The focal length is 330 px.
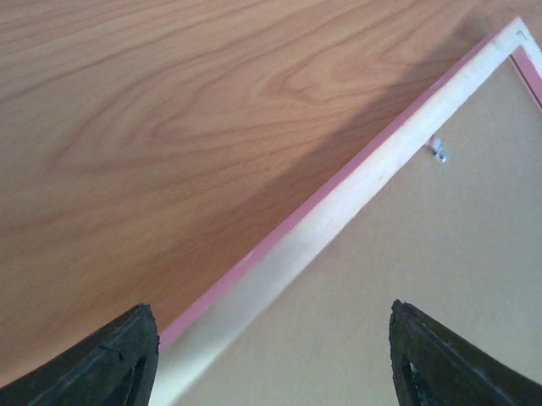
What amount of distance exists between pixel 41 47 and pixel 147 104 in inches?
1.58

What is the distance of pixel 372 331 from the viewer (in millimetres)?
150

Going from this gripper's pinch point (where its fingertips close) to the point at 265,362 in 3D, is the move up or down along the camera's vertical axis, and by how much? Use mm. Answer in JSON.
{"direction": "down", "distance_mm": 27}

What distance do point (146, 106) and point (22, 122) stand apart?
0.041 m

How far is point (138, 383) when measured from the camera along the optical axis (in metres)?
0.083

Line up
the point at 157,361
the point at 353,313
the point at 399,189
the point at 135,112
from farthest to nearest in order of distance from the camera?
the point at 399,189, the point at 353,313, the point at 135,112, the point at 157,361

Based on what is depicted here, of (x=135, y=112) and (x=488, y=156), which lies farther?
(x=488, y=156)

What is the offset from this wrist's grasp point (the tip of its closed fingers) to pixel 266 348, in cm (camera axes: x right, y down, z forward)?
(-0.2, 2.3, 3.6)

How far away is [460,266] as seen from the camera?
0.179 metres

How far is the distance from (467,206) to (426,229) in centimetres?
3.6

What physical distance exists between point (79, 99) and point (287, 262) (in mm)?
98

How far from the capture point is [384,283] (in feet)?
0.517

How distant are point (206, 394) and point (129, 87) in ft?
0.391

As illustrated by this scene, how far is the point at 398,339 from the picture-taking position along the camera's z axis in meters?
0.089

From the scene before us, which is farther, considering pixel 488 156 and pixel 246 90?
pixel 488 156

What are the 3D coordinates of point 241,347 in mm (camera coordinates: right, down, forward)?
(-10, 55, 127)

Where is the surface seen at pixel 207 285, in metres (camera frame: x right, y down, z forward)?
(-0.024, 0.032, 0.129)

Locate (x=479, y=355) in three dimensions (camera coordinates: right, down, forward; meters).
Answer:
(0.040, 0.029, 0.062)

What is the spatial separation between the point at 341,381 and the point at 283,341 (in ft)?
0.110

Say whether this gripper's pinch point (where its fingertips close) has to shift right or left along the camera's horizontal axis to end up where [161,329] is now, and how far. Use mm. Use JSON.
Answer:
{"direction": "left", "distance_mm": 40}

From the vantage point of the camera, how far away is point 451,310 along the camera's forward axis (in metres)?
0.172

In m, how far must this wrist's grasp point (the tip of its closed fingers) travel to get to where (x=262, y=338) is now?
0.040

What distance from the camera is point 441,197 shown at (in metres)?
0.182

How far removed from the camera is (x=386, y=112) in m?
0.177

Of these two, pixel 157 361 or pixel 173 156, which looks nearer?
pixel 157 361

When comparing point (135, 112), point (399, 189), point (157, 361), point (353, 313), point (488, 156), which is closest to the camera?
point (157, 361)

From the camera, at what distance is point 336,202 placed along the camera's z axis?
0.446ft
